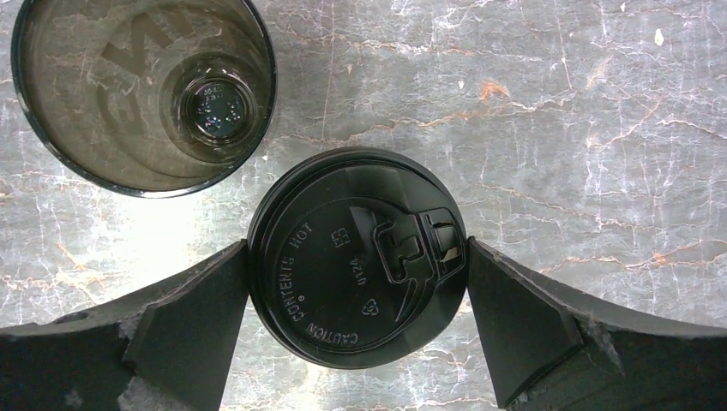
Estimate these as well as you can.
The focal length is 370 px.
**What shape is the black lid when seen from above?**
The black lid is round.

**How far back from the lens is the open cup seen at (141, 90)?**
I'd say 18.9 centimeters.

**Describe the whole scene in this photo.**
Two dark gripper fingers reach in from the bottom corners and meet the sides of a cup with a black lid. A see-through, smoky-tinted cup is at the upper left, partly cut off by the edge of the photo. Both are on a grey, stone-look surface with pale and rust-coloured veins.

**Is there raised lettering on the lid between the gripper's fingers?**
Yes, the lid has raised lettering on it.

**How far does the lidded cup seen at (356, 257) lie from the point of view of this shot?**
The lidded cup seen at (356, 257) sits about 13.6 centimeters away.

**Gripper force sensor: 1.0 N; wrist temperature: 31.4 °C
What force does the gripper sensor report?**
The gripper force sensor reports 1.0 N.

